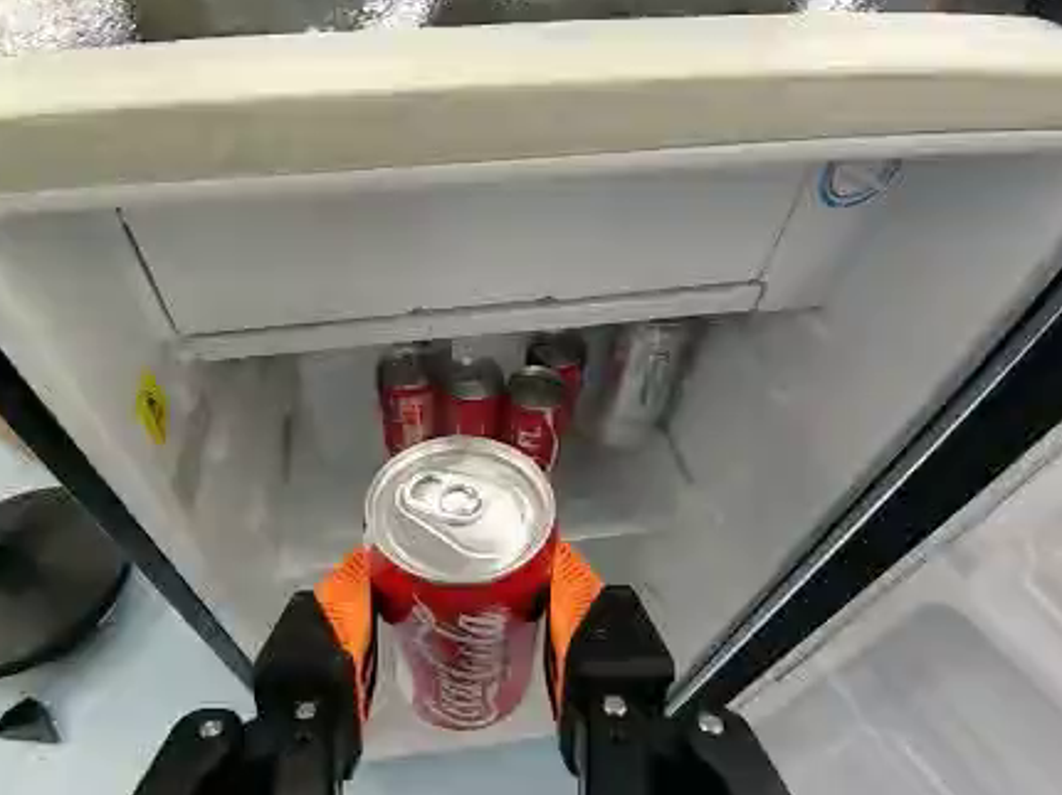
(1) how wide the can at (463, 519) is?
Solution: 1.9 in
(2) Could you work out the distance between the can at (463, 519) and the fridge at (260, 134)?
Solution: 4.8 in
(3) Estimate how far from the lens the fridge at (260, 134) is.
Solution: 6.5 in
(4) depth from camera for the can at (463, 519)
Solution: 6.4 in
